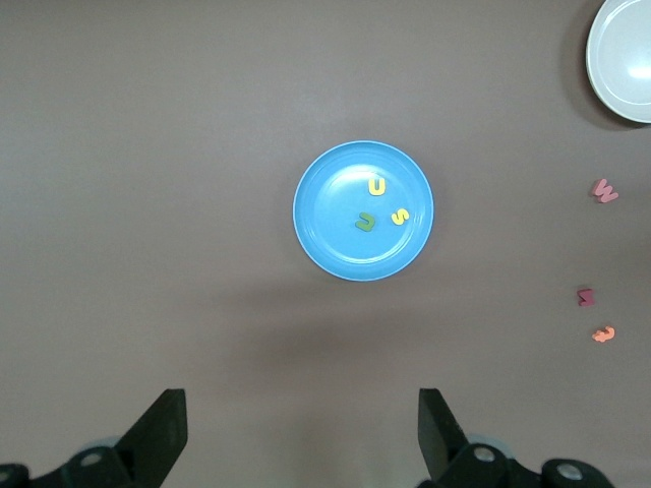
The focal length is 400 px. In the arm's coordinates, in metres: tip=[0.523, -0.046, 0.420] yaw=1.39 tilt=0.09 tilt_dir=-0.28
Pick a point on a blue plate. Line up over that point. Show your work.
Blue plate: at (337, 246)
Going straight down, the gripper lands at: (324, 239)
Error right in the image: about 0.018 m
Error up in the image: about -0.011 m
Image right, in the arm's axes = (cos(yaw), sin(yaw)) = (cos(1.39), sin(1.39)) = (0.180, 0.984)
Image up, in the arm's axes = (-sin(yaw), cos(yaw)) = (-0.984, 0.180)
Move = error right * image right + error up * image up = 0.018 * (0.180, 0.984) + (-0.011) * (-0.984, 0.180) = (0.014, 0.016) m
New position = tip + move = (0.523, -0.046) + (0.014, 0.016) = (0.537, -0.030) m
Length of the move = sqrt(0.014^2 + 0.016^2) = 0.021 m
Already lined up (within 0.02 m)? 0.021 >= 0.02, so no
